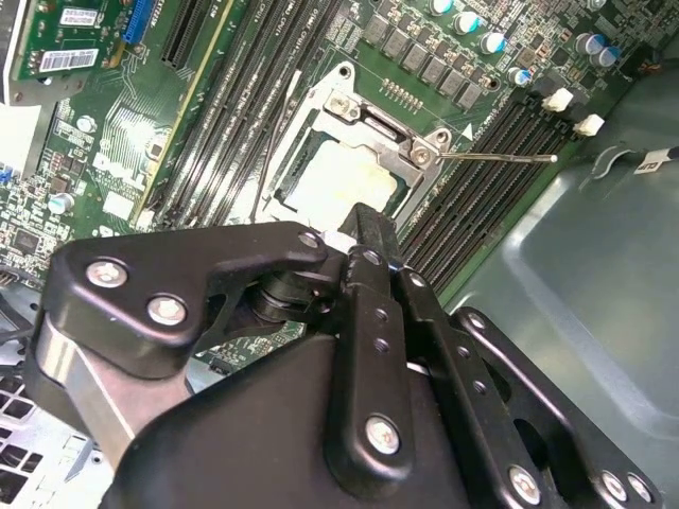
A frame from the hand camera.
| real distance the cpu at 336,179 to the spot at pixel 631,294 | 0.133 metres |
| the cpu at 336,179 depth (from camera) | 0.209 metres |
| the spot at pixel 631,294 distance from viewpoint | 0.155 metres |
